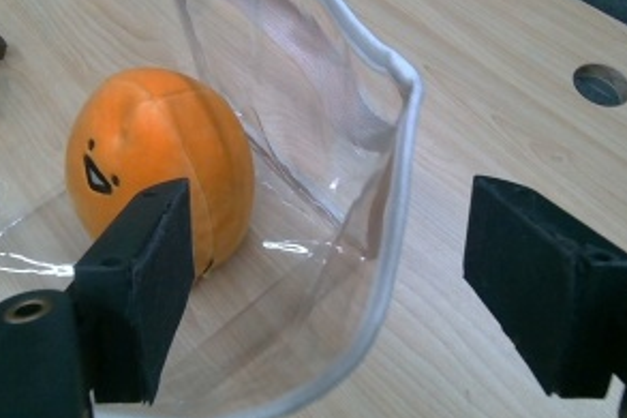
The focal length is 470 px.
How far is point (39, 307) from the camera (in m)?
0.065
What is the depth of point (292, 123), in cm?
39.7
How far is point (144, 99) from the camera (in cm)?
24.2
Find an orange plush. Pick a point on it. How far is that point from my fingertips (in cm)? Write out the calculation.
Where the fingertips would meet: pixel (327, 202), depth ≈ 11.2 cm
Orange plush: pixel (157, 131), depth ≈ 23.8 cm
Forward = object depth − fingertip depth = 23.8 − 11.2 = 12.6 cm
Right of the fingertips ≈ -7.7 cm
Down from the fingertips ≈ -2.9 cm
Straight-line distance = √(forward² + right² + down²) = √(12.6² + (-7.7)² + (-2.9)²) = 15.0 cm
